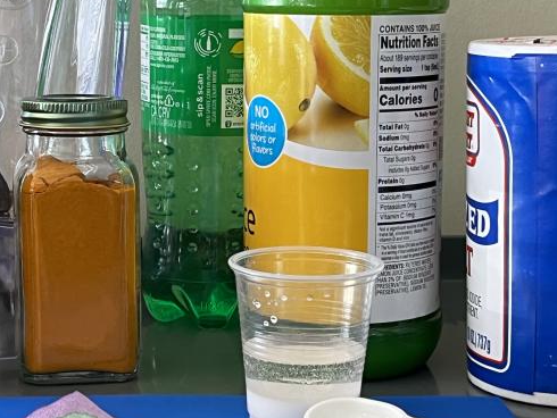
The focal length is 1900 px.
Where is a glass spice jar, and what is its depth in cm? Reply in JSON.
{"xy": [77, 241], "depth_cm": 69.5}
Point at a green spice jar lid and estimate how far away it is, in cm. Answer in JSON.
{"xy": [74, 114], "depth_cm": 68.9}
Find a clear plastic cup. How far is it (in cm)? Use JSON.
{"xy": [302, 328], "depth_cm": 66.5}
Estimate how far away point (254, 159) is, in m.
0.715
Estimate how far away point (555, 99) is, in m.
0.661
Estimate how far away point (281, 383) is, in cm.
66.0
